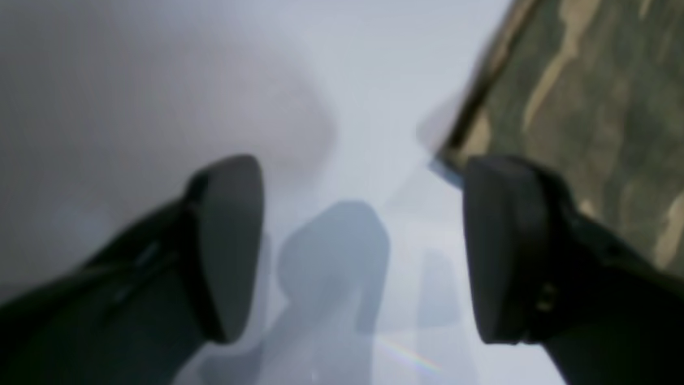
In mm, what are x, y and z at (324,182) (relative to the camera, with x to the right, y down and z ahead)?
(-5, -3, 149)

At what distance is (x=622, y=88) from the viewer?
0.549 ft

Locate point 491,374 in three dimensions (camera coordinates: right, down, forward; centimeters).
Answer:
(5.1, 6.2, 14.4)

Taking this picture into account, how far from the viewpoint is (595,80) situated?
16.7cm

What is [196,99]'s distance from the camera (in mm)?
150

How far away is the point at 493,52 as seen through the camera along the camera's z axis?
0.536ft

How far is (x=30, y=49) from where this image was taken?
0.147 m

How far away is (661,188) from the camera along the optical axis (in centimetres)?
16.3

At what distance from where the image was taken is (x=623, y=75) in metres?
0.168

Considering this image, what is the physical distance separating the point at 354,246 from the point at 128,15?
0.106m

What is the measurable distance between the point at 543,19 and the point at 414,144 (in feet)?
0.241

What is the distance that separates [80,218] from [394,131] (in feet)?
0.340

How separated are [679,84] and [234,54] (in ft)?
0.572

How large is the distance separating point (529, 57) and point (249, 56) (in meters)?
0.103

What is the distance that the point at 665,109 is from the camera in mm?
169

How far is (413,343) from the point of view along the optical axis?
144 millimetres

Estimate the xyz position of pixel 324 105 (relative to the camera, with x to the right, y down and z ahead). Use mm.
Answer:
(-6, -30, 154)

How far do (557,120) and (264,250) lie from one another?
0.117 m
